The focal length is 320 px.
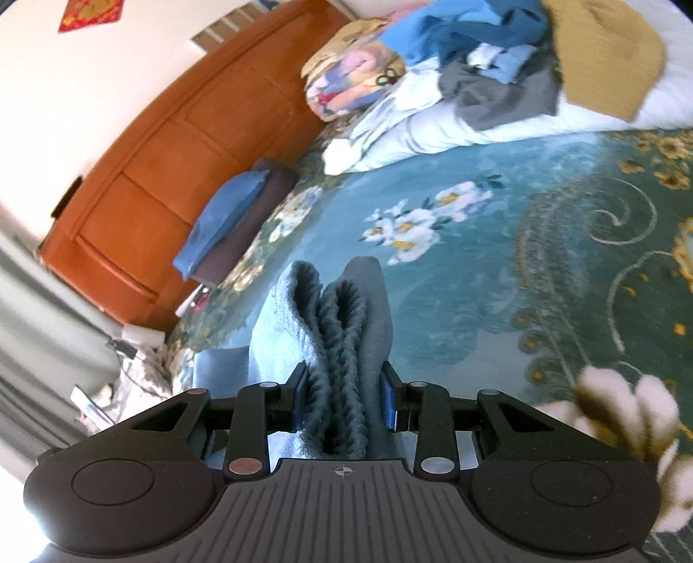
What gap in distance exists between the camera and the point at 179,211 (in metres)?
0.987

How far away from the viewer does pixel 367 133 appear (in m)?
0.574

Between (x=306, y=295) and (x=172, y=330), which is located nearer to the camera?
(x=306, y=295)

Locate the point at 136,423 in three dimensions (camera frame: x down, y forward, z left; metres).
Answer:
(0.032, 0.064, 0.051)

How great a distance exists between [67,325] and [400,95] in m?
1.329

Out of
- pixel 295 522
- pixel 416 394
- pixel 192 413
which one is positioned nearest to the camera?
pixel 295 522

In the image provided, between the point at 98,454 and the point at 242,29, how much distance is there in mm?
1592

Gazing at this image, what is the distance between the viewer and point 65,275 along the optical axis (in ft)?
2.647

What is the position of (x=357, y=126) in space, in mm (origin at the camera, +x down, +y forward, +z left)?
(-356, 618, -29)

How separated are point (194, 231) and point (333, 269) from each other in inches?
25.30

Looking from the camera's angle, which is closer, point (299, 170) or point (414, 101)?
point (414, 101)

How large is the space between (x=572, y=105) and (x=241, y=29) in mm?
1536

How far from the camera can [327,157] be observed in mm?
665

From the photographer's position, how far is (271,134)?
112.2cm

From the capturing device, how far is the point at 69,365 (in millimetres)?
939

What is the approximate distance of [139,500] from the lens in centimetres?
3.9

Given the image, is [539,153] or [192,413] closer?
[192,413]

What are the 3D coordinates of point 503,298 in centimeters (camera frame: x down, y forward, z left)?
(0.2, 26.7, -14.4)

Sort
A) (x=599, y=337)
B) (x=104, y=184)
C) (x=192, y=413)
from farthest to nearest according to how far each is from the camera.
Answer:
(x=104, y=184)
(x=599, y=337)
(x=192, y=413)

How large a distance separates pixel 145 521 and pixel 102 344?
134.7 cm

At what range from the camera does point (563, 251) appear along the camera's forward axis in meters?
0.241

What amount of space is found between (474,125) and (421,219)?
158 millimetres

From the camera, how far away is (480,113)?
1.134 ft
